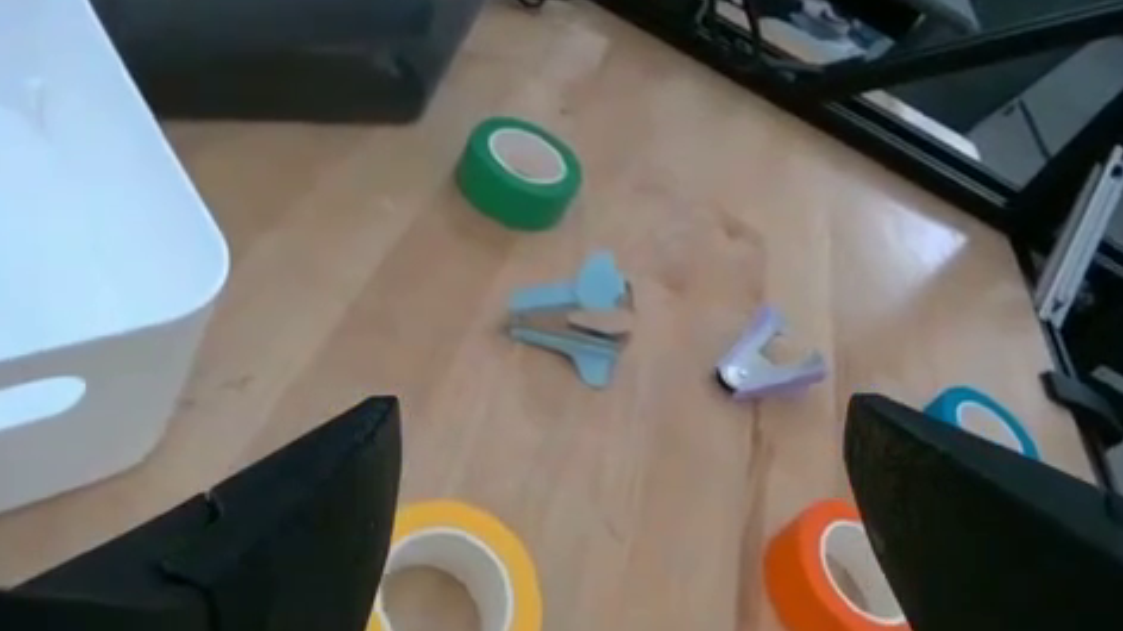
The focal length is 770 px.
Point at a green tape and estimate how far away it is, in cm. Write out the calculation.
Position in the image: (519, 167)
Opposite edges: (466, 148), (568, 199)
Apparent size = sqrt((568 - 466)^2 + (199 - 148)^2) = 114 px
Physical size: about 5.7 cm
Depth = focal length * physical size / apparent size = 770 * 5.7 / 114 = 38.5 cm
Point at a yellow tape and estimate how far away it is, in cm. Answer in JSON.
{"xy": [450, 539], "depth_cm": 24.0}
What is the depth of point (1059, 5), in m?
1.14
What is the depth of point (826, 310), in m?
0.46
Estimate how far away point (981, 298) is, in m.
0.55
